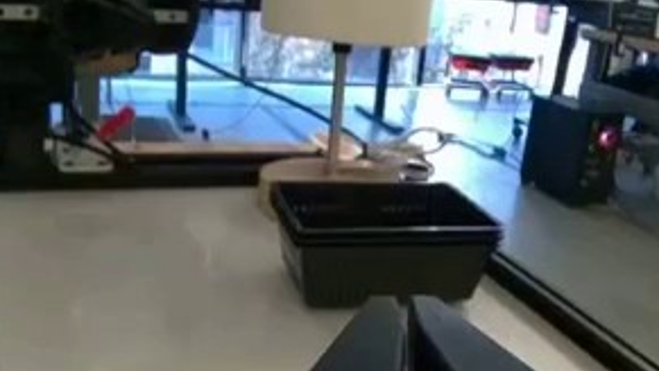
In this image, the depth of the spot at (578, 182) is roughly 3.62m.
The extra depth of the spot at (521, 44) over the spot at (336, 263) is 3.96m.
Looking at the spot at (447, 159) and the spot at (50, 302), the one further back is the spot at (447, 159).
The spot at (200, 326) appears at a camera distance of 0.48m.
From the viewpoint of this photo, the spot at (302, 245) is 0.50m away.
